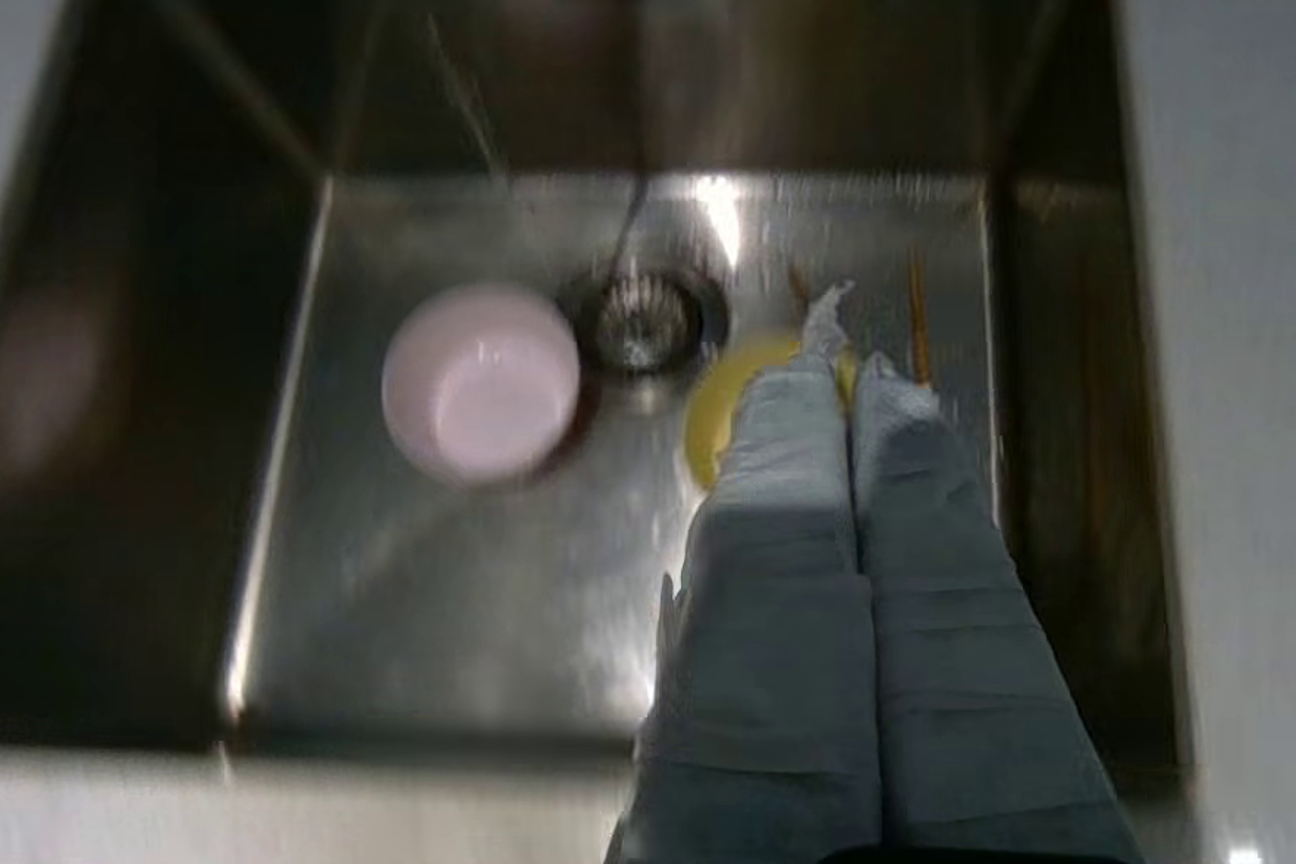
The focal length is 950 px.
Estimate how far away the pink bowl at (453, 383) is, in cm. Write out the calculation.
Physical size ≈ 12.4 cm
Endpoints: (382, 383), (579, 383)
Size in pixels = 579 - 382 = 197 px
Depth = focal length · physical size / size in pixels = 950 · 12.4 / 197 = 59.8 cm
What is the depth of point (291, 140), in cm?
61.7
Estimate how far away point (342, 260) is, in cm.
65.5
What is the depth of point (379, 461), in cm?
60.9
